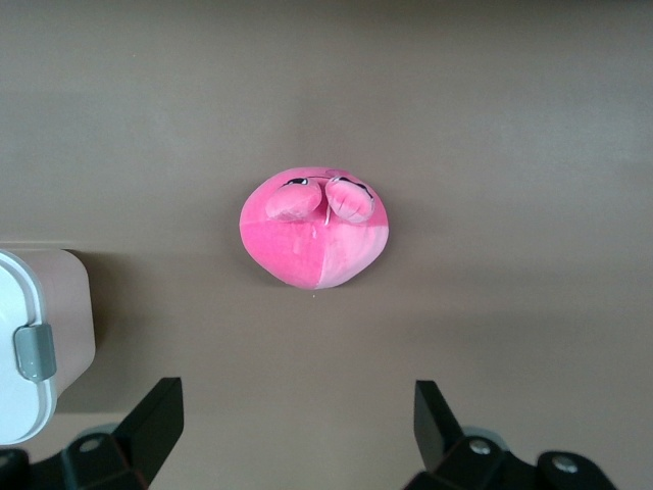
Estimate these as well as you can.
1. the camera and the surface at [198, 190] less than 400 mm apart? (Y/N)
N
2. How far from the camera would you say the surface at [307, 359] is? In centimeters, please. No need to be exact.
The camera is 61 cm from the surface at [307, 359].
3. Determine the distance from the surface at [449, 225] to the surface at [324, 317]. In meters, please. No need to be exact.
Just about 0.23 m.
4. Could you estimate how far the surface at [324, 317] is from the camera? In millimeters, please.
Around 598 mm.
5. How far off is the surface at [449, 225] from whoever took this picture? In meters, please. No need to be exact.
The camera is 0.58 m from the surface at [449, 225].
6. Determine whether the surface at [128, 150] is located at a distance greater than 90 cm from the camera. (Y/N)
N
